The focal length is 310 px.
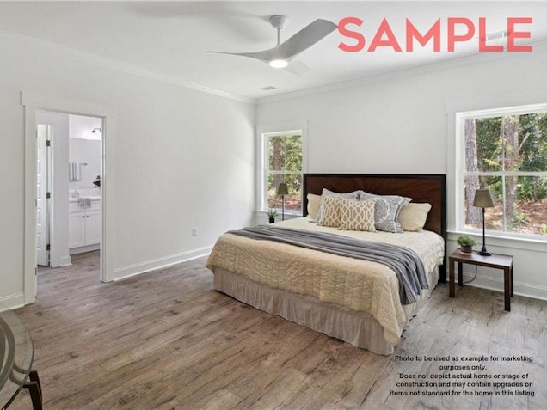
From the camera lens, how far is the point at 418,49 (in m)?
3.42

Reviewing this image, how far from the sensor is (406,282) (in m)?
2.43

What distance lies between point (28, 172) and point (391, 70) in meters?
4.42

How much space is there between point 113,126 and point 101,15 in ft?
4.61

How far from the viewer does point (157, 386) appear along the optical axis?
1993mm

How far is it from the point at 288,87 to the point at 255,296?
3.35 m

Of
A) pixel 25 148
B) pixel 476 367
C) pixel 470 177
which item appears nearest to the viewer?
pixel 476 367

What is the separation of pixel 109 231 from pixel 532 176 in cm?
496

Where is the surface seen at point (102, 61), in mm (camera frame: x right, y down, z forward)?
(-2010, -1693, 3673)

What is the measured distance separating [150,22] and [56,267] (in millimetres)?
3723

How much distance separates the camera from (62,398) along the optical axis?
6.16 feet

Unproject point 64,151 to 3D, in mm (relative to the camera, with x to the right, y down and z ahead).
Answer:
(-3113, -794, 4637)

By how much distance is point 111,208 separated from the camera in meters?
3.87

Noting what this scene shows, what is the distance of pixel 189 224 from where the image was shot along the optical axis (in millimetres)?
4895

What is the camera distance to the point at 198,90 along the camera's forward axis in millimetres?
4824

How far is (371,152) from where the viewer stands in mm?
4484

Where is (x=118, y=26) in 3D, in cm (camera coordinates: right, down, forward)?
(-144, -166, 288)

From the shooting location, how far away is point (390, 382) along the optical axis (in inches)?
79.5

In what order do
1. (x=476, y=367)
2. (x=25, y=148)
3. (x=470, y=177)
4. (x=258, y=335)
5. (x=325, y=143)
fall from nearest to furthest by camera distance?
(x=476, y=367) < (x=258, y=335) < (x=25, y=148) < (x=470, y=177) < (x=325, y=143)

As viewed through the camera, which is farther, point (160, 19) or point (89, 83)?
point (89, 83)

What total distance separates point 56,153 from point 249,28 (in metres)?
3.49

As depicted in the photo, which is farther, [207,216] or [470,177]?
[207,216]

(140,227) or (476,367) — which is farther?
(140,227)
